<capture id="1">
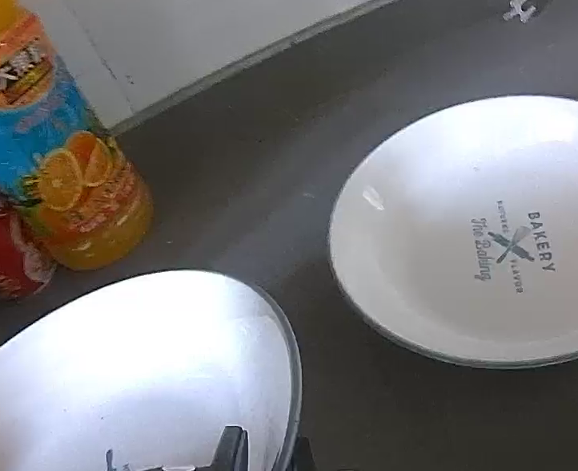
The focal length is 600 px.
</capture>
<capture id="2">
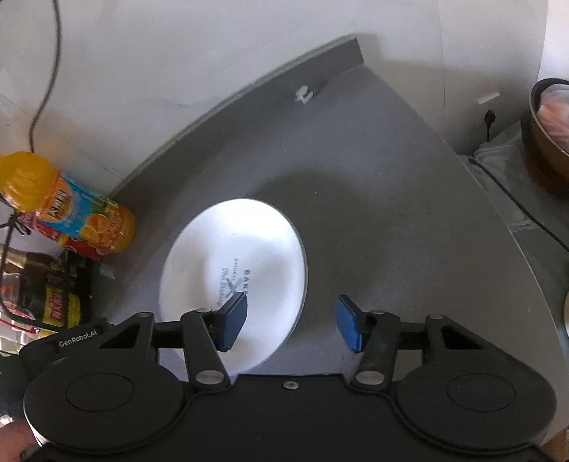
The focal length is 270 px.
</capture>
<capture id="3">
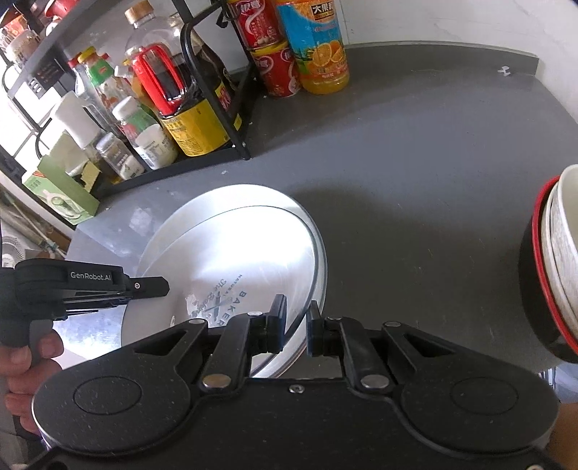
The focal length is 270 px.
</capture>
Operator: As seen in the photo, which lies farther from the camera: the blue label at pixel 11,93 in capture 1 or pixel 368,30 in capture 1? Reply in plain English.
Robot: Farther: pixel 368,30 in capture 1
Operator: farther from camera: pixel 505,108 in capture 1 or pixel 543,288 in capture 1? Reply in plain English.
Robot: It's pixel 505,108 in capture 1.
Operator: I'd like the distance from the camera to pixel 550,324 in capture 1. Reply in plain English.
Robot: About 9.2 inches from the camera.
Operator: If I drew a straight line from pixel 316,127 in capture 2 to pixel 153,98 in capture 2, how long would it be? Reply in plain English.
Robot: Around 8.6 inches.
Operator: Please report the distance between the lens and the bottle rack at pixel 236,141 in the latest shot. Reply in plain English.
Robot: Somewhere near 12.8 inches.
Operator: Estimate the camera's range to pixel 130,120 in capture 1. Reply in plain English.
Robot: I'd estimate 16.8 inches.
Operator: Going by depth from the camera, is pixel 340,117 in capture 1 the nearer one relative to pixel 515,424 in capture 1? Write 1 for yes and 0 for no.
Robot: 0
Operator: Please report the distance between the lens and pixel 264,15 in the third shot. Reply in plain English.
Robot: Around 11.5 inches.
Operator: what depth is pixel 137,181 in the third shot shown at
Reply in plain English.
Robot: It's about 15.6 inches away.
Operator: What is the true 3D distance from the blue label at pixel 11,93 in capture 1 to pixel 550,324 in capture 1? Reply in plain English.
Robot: Close to 11.7 inches.
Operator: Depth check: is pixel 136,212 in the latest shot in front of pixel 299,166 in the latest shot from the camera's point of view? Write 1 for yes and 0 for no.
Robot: 0
